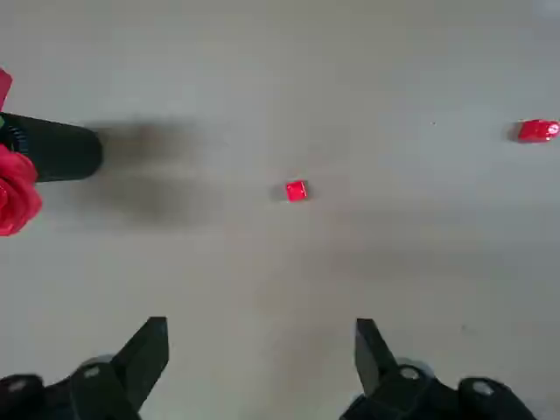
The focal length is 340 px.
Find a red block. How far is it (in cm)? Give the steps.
Pixel: (535, 130)
Endpoints: (539, 120), (539, 143)
Apparent span = 143 - 120 = 23 px
True span ≈ 3.9 cm
Depth = focal length × true span / apparent span = 340 × 3.9 / 23 = 57.7 cm
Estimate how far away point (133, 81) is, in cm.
60.4
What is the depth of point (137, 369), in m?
0.11
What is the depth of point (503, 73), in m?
0.60
